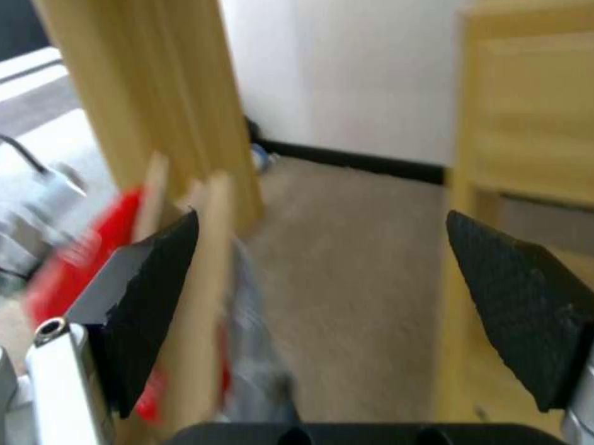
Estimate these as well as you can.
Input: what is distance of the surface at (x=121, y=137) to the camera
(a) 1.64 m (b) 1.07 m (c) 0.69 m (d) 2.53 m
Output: c
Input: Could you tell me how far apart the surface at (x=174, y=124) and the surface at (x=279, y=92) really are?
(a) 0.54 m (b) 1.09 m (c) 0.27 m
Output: a
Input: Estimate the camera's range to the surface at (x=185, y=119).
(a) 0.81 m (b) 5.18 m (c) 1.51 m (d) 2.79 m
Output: a
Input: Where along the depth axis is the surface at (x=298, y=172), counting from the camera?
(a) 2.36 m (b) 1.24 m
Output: b
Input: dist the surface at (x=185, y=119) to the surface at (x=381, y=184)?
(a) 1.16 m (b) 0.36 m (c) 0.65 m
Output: c
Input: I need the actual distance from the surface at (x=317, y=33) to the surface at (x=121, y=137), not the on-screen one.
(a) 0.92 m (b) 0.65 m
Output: b
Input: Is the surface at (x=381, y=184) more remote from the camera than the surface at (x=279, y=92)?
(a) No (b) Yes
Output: a
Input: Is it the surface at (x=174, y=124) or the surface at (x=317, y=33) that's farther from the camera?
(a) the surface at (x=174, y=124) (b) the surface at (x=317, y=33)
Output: b
